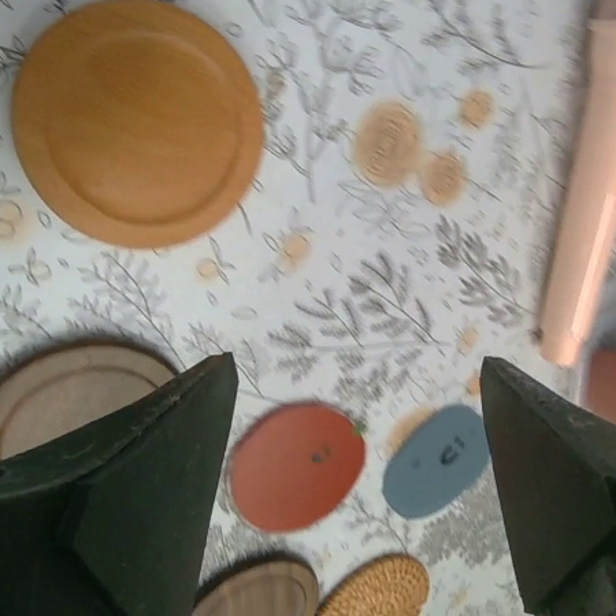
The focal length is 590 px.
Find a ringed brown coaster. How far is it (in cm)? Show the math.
Position in the image: (137, 123)
Opposite edges: (13, 123), (262, 123)
Span in pixels = 262 - 13 = 249 px
Physical span: about 8.9 cm
Depth = focal length * physical span / span in pixels = 590 * 8.9 / 249 = 21.1 cm
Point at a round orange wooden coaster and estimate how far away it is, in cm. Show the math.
Position in the image: (299, 455)
Opposite edges: (243, 517), (344, 416)
Span in pixels = sqrt((344 - 243)^2 + (517 - 416)^2) = 143 px
Physical span: about 7.6 cm
Depth = focal length * physical span / span in pixels = 590 * 7.6 / 143 = 31.4 cm
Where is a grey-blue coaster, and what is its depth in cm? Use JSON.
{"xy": [440, 462], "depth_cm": 38.8}
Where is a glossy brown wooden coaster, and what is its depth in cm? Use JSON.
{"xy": [274, 589], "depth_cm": 34.2}
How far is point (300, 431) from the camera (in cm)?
31.3
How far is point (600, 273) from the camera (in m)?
0.36
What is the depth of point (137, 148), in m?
0.22
